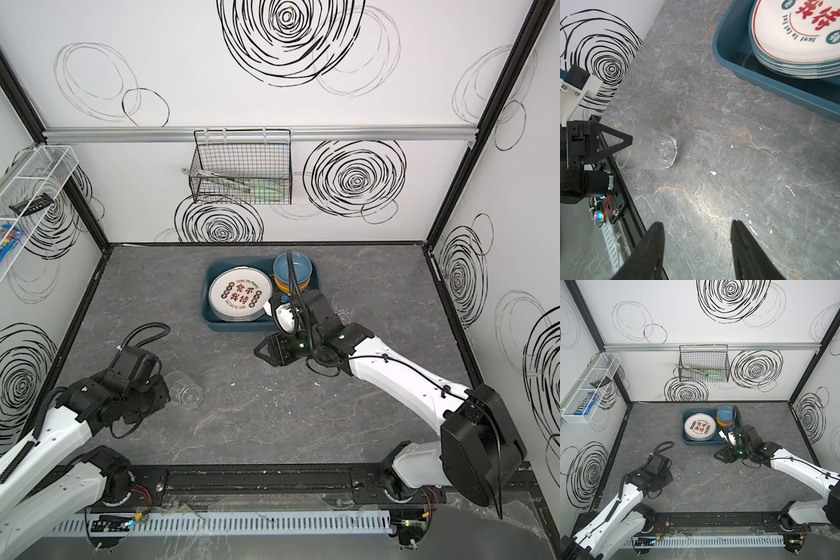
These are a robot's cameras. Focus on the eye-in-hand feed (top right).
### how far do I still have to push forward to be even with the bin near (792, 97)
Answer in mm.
~108 millimeters

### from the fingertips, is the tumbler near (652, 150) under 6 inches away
no

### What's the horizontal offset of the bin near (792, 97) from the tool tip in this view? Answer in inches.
right: 4.2 inches

